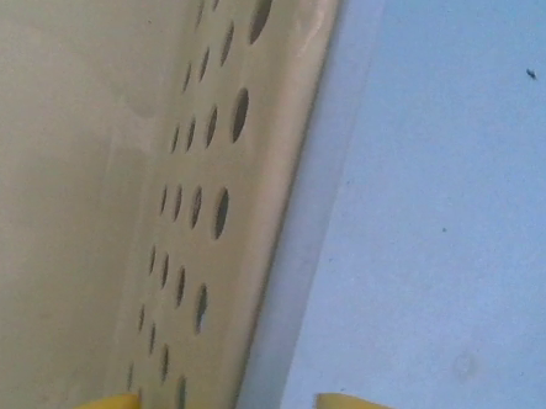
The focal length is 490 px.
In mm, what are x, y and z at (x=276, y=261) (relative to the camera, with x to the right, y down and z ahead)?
(0, 8, 68)

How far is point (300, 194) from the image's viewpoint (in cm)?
6.9

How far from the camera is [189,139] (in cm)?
10.4

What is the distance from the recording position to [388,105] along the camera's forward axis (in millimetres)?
150

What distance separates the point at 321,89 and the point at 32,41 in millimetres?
89

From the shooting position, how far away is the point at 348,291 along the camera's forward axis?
0.15 metres

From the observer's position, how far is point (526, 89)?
0.16 metres

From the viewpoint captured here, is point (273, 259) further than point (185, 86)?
No

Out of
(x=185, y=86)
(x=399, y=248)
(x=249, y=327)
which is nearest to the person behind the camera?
(x=249, y=327)

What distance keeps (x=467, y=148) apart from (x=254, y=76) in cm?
10.4

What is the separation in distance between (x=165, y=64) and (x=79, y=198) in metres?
0.04

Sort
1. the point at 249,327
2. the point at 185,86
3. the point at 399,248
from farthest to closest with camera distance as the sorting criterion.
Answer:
the point at 399,248, the point at 185,86, the point at 249,327

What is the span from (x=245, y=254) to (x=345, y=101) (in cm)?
2.5

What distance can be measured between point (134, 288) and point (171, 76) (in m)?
0.06

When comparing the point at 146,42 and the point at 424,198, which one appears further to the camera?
the point at 424,198

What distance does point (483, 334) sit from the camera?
0.548ft

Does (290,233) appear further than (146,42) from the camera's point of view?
No

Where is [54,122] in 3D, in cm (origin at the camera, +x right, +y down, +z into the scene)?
(-5.7, -2.2, 12.3)

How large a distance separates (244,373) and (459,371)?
12.2 cm

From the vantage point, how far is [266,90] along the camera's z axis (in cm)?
7.2

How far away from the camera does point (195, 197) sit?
9.3cm

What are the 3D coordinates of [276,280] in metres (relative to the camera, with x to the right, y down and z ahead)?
(0.000, 0.011, 0.068)

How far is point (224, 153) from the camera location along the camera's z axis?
0.08m
